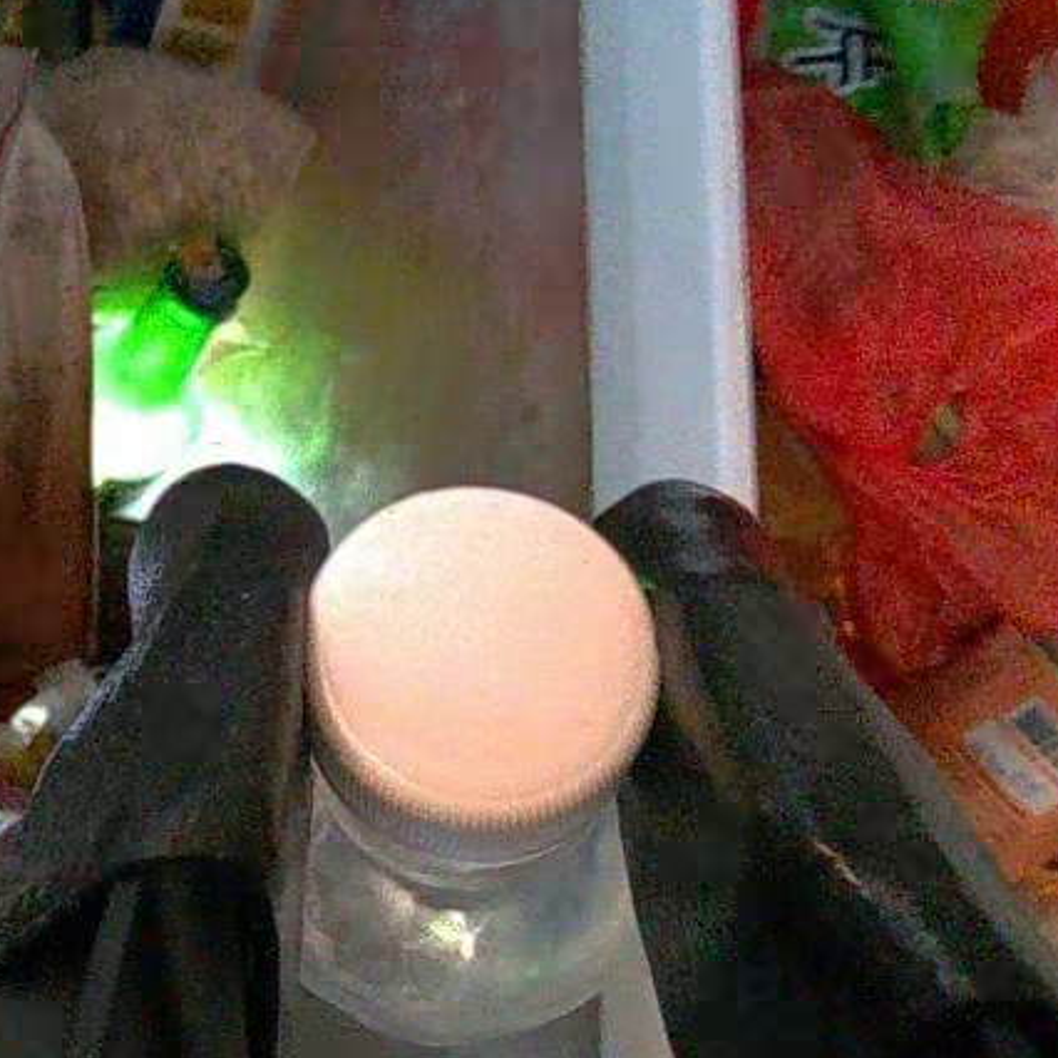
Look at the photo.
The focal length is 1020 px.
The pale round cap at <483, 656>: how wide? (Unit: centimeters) ~2.6 centimeters.
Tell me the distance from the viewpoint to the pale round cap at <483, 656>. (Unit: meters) ~0.076 meters.
